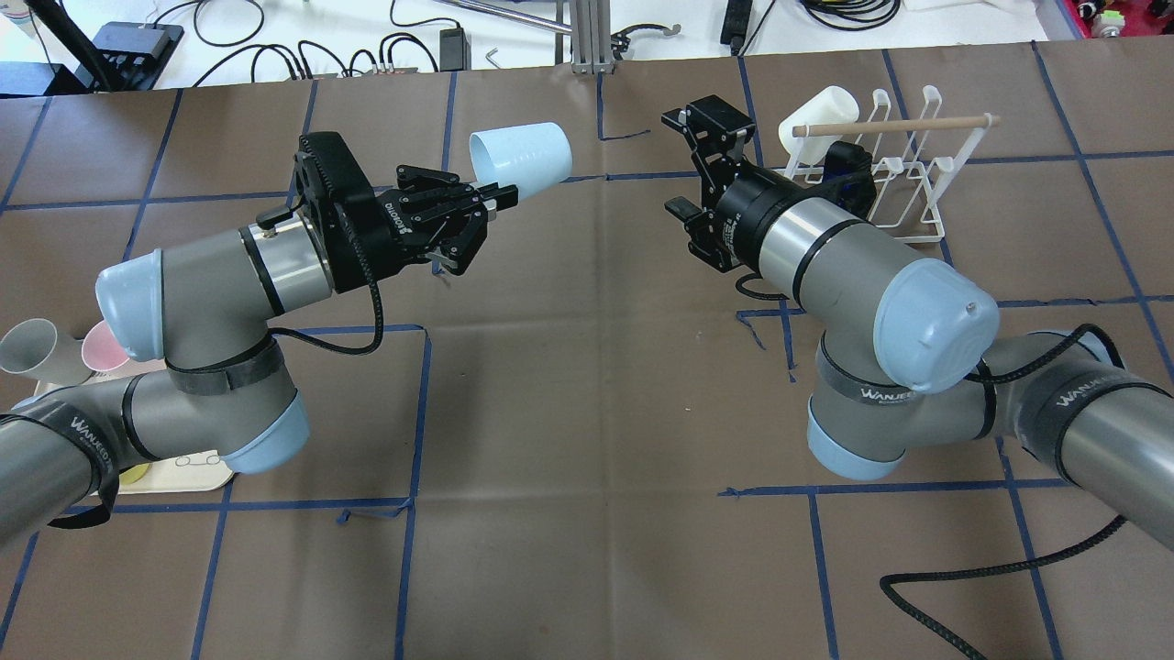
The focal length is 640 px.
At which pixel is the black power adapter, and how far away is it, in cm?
(455, 49), 120.3 cm
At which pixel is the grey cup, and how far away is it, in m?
(33, 347), 0.858 m
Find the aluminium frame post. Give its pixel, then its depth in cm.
(591, 19), 97.0 cm
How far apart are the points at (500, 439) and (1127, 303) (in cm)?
85.6
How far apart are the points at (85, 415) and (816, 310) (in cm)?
55.2
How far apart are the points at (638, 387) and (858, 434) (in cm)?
39.0
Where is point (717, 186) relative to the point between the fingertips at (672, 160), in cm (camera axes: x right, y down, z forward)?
2.8, 4.3, -7.9
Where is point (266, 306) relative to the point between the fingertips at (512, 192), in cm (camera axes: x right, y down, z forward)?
-17.8, 11.3, -11.0
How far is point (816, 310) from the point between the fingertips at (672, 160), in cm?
24.0
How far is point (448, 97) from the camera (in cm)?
106.9
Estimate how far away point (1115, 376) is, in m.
0.415
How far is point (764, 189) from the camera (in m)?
0.492
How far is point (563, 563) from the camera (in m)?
0.757
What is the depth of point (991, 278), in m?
0.879
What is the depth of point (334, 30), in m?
1.260
